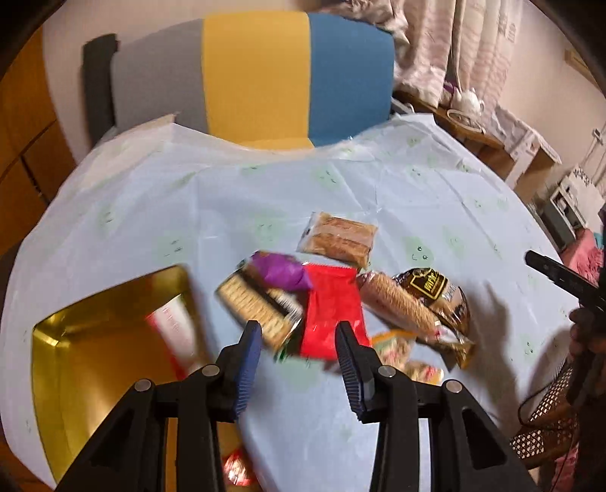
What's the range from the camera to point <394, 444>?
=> Its depth is about 0.045 metres.
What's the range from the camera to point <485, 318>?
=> Its depth is about 0.252 metres.
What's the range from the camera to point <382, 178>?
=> Its depth is about 0.395 metres.
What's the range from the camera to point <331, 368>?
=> Its depth is about 0.212 metres.
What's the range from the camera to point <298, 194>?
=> Its depth is about 0.345 metres.
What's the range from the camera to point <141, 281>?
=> Its depth is about 0.198 metres.
